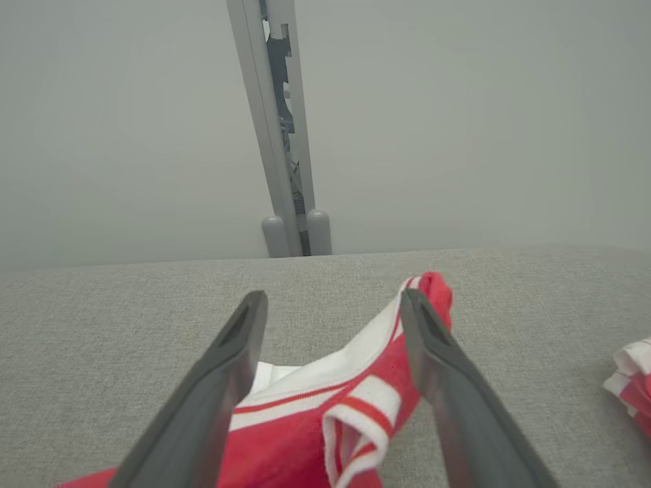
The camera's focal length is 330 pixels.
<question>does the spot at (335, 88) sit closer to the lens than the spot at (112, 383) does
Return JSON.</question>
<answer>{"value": false}</answer>
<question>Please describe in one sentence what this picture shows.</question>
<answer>Two dark gripper fingers are positioned above a crumpled red and white cloth on a grey surface, with a second red and white fabric item at the right edge and pale panels in the background.</answer>
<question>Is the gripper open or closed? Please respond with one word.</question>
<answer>Open</answer>
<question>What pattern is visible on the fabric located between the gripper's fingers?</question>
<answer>Red and white stripes</answer>
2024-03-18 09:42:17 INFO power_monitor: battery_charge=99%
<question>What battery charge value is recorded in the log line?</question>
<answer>99%</answer>
